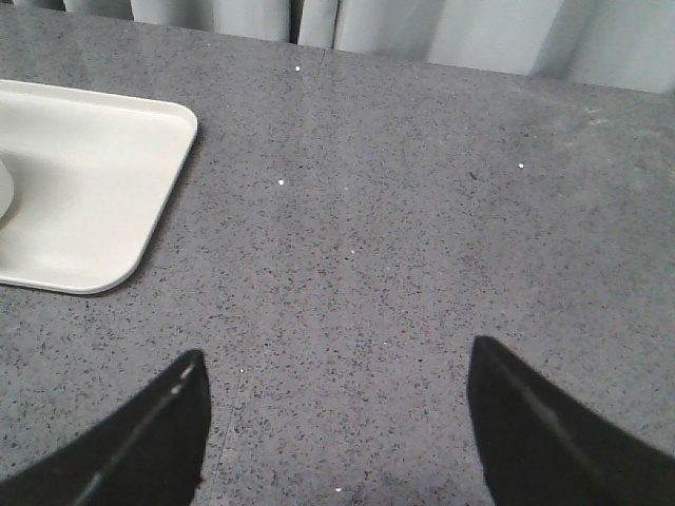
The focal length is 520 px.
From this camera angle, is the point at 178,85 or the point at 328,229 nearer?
the point at 328,229

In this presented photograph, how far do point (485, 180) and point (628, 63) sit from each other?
28.1 cm

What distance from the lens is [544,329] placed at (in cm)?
38.8

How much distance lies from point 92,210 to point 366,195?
22.9 centimetres

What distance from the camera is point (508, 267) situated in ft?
1.39

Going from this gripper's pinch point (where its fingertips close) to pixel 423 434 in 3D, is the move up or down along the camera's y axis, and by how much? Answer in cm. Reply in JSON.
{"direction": "down", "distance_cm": 9.1}

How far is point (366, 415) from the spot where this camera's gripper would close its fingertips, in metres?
0.23

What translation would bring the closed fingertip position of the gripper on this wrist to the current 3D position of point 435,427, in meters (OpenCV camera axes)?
(0.061, 0.087, 0.217)

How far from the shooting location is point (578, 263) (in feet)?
1.42

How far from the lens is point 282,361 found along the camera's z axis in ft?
1.16

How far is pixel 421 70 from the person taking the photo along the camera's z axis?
603mm

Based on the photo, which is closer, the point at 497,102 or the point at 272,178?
the point at 272,178

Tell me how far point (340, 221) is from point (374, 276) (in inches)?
2.44

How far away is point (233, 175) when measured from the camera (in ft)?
1.53

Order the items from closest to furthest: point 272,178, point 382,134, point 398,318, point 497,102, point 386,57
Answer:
point 398,318
point 272,178
point 382,134
point 497,102
point 386,57

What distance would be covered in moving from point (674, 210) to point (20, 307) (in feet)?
1.81

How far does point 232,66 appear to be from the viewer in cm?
57.6

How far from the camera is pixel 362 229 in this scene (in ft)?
1.44

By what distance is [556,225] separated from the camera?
18.11 inches

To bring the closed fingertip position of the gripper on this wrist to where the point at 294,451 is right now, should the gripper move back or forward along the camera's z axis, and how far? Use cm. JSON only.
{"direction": "forward", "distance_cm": 20.0}

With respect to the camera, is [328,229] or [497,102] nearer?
[328,229]

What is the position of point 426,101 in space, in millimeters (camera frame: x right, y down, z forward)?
(100, -151, 564)

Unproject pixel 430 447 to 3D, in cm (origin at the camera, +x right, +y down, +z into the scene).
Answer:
(6.0, 12.9, 32.5)

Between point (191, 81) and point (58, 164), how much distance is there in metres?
0.17

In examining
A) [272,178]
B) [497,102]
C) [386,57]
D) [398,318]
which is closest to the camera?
[398,318]

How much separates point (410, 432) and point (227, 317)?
148 millimetres

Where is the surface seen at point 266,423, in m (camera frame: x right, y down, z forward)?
(-0.043, 0.114, 0.327)
